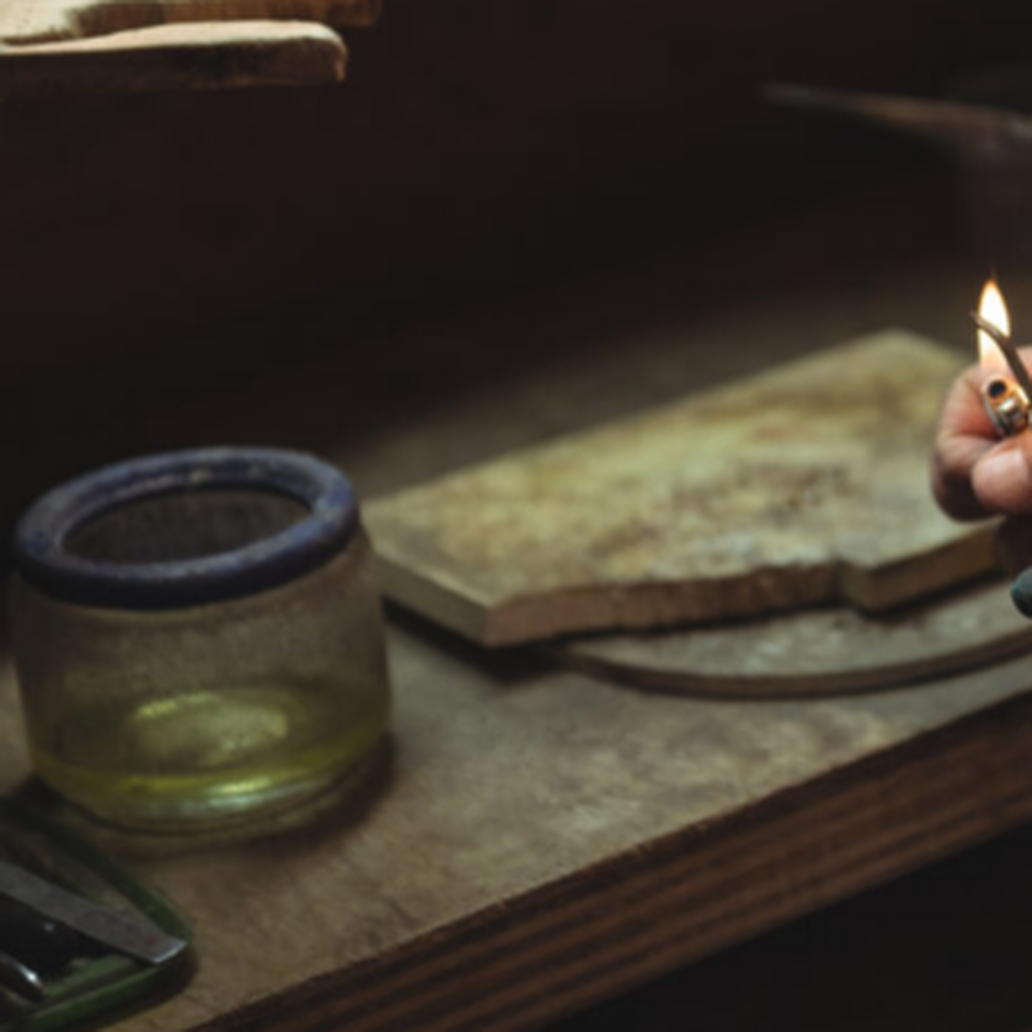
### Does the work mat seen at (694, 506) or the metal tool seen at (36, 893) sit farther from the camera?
work mat

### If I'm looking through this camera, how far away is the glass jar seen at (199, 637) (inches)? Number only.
45.8

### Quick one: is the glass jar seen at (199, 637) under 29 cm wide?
yes

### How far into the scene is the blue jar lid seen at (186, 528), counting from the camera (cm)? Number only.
122.2

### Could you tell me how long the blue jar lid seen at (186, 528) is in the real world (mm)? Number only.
105

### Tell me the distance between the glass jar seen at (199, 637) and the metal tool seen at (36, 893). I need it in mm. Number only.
89

